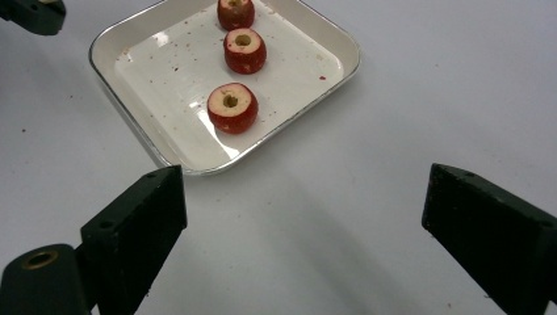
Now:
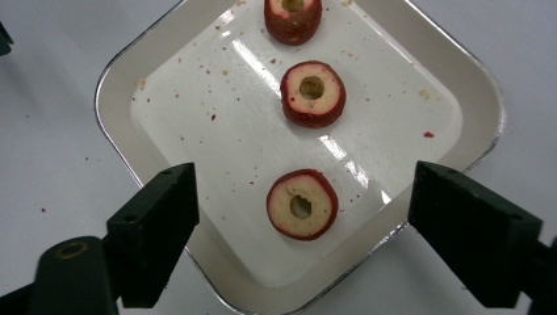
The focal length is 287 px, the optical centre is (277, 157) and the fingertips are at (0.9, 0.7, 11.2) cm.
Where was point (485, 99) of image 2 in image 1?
[351, 51]
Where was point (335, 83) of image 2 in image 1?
[257, 38]
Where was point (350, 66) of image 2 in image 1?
[272, 42]
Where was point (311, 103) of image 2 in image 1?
[242, 47]
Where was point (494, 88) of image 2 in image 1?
[353, 44]
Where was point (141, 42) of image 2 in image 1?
[131, 20]
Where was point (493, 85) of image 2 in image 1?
[352, 42]
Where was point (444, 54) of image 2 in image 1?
[327, 31]
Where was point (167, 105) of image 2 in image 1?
[143, 63]
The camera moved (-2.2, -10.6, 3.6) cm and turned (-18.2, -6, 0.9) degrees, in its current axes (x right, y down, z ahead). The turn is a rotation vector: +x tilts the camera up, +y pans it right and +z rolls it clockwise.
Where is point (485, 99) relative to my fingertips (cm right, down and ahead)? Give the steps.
Match in image 1: (351, 51)
Lens distortion: small
Corrected for the turn = (351, 51) rotated by (18.2, 6, -0.9) degrees = (400, -80)
Shift in y = -80 − 99 = -179 px
Pixels from centre = -80 − 157 = -237 px
Depth = (focal length × move down − pixels from centre × move ahead) ÷ shift = (287 × (-10.6) − (-237) × 3.6) ÷ (-179) = (-3042.2 − (-853.2)) ÷ (-179) = -2189 ÷ (-179) = 12.2 cm
Right of the camera = (x − centre x) × depth ÷ focal length = (485 − 277) × 12.2 ÷ 287 = 8.8 cm
Down from the camera = (y − centre y) × depth ÷ focal length = (99 − 157) × 12.2 ÷ 287 = -2.5 cm
From the fingertips = (right, down, depth) − fingertips = (8.8, -2.5, 12.2) − (0.9, 0.7, 11.2) = (7.9, -3.2, 1.0) cm
Would the fingertips close on that exact spot? no
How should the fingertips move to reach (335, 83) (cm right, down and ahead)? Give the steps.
Match in image 1: (257, 38)
Lens distortion: small
Corrected for the turn = (257, 38) rotated by (18.2, 6, -0.9) degrees = (283, -89)
Shift in y = -89 − 83 = -172 px
Pixels from centre = -89 − 157 = -246 px
Depth = (focal length × move down − pixels from centre × move ahead) ÷ shift = (287 × (-10.6) − (-246) × 3.6) ÷ (-172) = (-3042.2 − (-885.6)) ÷ (-172) = -2156.6 ÷ (-172) = 12.5 cm
Right of the camera = (x − centre x) × depth ÷ focal length = (335 − 277) × 12.5 ÷ 287 = 2.5 cm
Down from the camera = (y − centre y) × depth ÷ focal length = (83 − 157) × 12.5 ÷ 287 = -3.2 cm
From the fingertips = (right, down, depth) − fingertips = (2.5, -3.2, 12.5) − (0.9, 0.7, 11.2) = (1.6, -3.9, 1.3) cm
Would the fingertips close on that exact spot? no
